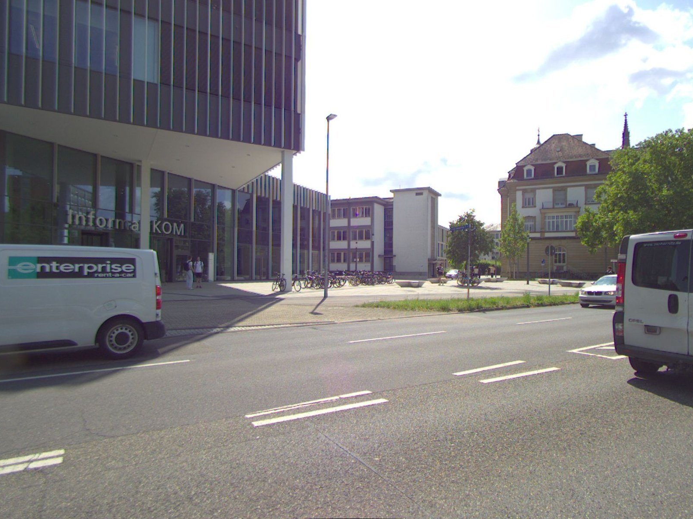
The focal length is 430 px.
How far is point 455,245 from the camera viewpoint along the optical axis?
34.3 metres

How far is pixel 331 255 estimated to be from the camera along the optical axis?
6544 centimetres

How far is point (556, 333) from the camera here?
913 cm

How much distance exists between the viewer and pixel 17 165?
101ft

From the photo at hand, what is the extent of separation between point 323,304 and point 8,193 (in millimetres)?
18877

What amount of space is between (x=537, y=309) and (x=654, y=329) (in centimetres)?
1051

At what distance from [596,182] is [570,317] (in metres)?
46.8

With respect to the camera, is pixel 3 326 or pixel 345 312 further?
pixel 345 312

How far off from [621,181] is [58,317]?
5054cm

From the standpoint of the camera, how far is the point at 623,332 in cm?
546

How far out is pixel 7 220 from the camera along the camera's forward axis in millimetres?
22762

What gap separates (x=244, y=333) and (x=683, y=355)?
7927 millimetres

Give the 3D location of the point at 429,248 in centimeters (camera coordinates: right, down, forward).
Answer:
(1291, -171, 6567)

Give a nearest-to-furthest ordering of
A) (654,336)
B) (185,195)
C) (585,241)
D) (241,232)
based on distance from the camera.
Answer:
(654,336)
(185,195)
(241,232)
(585,241)

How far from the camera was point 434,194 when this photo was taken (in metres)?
67.4

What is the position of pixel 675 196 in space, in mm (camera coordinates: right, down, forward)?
(31789, -5900, 40533)

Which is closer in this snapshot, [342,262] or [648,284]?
[648,284]

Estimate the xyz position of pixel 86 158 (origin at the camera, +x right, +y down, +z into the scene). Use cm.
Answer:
(-1727, -644, 2880)

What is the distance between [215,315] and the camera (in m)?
12.6

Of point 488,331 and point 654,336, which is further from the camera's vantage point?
point 488,331

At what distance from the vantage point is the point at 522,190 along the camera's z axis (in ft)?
222

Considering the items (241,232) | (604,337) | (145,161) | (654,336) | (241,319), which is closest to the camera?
(654,336)

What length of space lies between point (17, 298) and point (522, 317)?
11.9 meters
